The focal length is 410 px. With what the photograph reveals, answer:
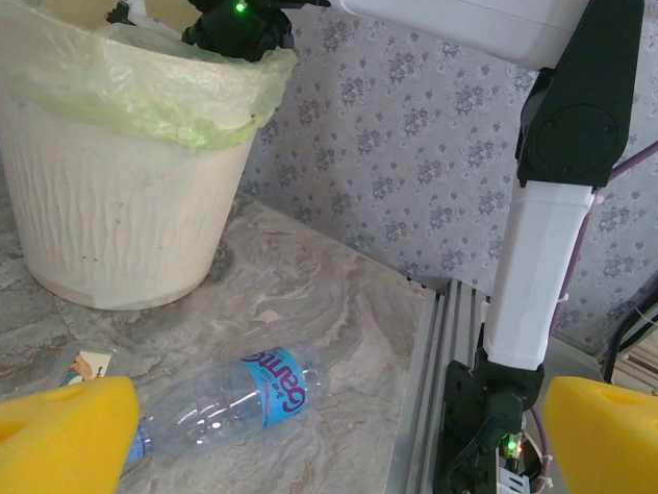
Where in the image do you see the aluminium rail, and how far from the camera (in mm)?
(439, 341), 624 mm

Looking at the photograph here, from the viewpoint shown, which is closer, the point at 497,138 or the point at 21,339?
the point at 21,339

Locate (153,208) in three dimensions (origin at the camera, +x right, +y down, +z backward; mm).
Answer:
(-163, -35, -380)

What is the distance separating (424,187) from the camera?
707 mm

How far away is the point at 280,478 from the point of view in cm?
38.6

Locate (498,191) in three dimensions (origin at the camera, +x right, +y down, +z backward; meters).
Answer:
(0.280, -0.092, -0.670)

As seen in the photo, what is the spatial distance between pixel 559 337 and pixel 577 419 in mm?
766

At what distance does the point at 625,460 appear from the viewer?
0.223 ft

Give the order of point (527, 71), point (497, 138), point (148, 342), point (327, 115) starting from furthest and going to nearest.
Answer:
point (327, 115), point (497, 138), point (527, 71), point (148, 342)

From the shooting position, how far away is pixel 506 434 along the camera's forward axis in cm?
44.5

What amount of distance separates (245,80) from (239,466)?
0.345 m

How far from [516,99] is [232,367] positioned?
1.772 feet

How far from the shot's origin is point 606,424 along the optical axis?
7.3 cm

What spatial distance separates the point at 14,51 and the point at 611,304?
0.848m

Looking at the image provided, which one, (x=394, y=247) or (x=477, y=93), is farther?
(x=394, y=247)

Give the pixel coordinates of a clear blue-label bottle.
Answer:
[273,387]

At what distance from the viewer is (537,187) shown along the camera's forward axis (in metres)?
0.323

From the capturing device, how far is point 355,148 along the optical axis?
714mm

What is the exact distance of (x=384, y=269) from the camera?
71.3 centimetres
